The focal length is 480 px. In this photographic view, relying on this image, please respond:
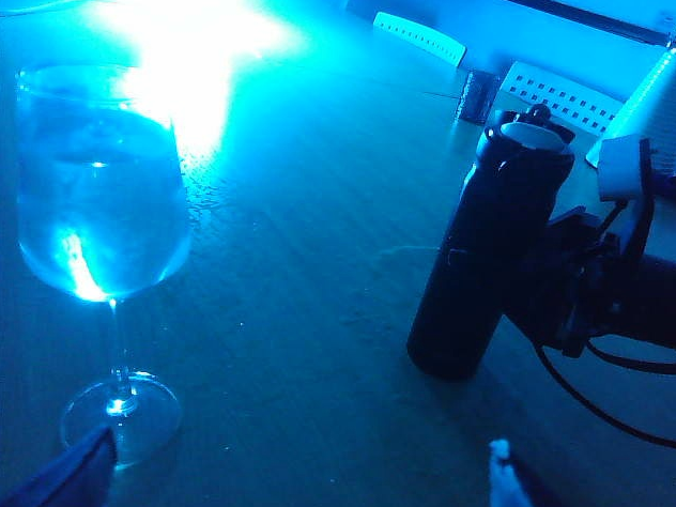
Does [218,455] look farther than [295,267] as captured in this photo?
No

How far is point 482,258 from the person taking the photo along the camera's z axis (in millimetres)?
331

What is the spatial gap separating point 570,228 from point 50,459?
1.225ft

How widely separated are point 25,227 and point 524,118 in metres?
0.295

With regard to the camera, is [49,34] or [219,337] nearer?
[219,337]

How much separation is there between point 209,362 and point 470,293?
0.205 metres

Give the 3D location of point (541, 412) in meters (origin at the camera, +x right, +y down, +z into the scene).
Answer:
(0.166, 0.129, 0.393)

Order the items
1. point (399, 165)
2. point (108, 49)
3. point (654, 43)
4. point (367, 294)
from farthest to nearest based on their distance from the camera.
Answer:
point (654, 43) → point (108, 49) → point (399, 165) → point (367, 294)

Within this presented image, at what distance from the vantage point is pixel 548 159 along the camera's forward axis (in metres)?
0.287

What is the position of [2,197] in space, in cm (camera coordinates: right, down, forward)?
(-34.8, -5.8, 51.3)

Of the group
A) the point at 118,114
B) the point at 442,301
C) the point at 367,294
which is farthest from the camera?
the point at 367,294

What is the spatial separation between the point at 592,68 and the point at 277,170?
3.916ft

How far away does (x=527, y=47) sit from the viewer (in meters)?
1.573

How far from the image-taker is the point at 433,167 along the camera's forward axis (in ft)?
2.593

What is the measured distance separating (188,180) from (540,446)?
1.582 ft

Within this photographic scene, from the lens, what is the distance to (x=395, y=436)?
1.147 feet

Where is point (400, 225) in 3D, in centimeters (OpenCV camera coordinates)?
(7.9, -3.6, 61.2)

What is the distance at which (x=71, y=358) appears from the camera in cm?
36.0

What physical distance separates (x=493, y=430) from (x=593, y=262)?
0.148m

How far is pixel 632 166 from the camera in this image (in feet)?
0.979

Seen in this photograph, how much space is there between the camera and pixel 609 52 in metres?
1.388

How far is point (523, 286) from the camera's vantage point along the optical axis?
0.336 m
